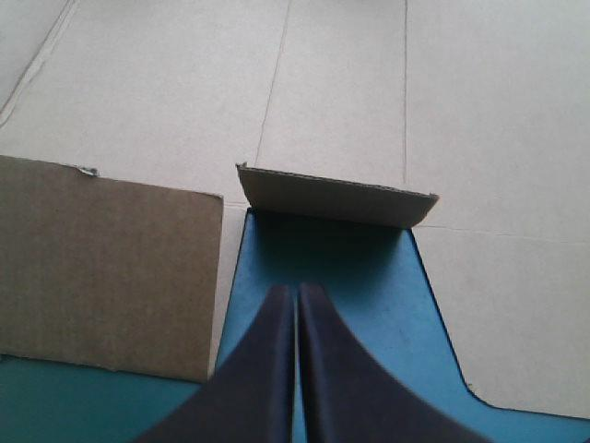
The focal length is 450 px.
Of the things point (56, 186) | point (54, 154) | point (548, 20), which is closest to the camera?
point (56, 186)

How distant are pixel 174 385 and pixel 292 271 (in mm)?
86

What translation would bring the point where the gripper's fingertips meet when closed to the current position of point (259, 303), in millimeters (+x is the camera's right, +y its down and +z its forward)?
(-19, 27, 135)

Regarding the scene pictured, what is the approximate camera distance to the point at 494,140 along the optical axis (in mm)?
323

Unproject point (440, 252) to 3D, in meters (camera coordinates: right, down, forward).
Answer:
(0.090, 0.032, 0.276)

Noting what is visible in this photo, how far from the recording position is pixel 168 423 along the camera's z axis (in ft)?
0.207

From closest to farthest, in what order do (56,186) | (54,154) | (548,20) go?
(56,186) → (54,154) → (548,20)

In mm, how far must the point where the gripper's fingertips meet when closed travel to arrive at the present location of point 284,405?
53

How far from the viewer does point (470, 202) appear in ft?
0.970

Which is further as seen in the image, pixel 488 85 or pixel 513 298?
pixel 488 85

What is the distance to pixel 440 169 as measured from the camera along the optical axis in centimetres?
30.8

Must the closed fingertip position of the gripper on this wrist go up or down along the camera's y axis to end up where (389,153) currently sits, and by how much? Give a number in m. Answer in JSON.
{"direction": "up", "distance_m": 0.063}

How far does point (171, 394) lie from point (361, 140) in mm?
197

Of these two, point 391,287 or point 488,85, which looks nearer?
point 391,287

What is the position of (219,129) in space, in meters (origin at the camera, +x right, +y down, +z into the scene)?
(-0.050, -0.048, 0.318)

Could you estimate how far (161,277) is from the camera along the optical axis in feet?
0.770

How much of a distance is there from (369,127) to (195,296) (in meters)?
0.170

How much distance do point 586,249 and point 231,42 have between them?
0.943 feet

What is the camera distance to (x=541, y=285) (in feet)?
0.881

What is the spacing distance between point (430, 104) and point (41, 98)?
279mm

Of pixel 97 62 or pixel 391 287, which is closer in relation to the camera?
pixel 391 287

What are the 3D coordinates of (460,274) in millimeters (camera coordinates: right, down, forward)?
(99, 45, 270)

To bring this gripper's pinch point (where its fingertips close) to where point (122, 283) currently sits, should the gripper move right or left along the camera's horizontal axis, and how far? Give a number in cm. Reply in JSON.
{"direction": "left", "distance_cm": 8.7}

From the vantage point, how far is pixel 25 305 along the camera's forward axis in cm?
23.0

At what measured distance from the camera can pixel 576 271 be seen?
0.274m

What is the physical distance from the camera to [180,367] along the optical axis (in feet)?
0.756

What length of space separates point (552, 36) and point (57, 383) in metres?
0.431
